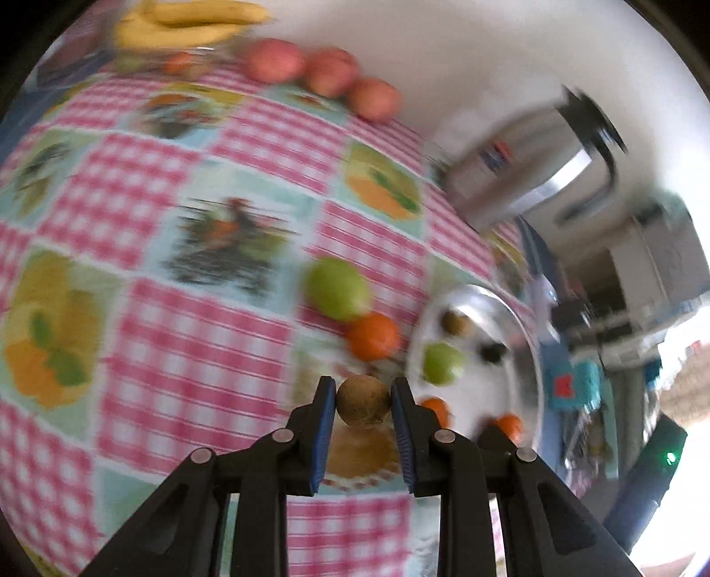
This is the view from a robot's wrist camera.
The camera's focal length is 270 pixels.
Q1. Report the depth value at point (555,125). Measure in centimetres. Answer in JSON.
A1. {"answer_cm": 21.9}

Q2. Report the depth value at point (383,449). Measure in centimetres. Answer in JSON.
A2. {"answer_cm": 19.8}

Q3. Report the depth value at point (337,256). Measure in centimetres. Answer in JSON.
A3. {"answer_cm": 22.7}

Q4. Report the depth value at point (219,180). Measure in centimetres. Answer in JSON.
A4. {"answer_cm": 18.8}

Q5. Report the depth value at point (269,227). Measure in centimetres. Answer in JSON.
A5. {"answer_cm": 20.2}

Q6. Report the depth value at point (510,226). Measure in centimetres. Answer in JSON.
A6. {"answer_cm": 45.6}

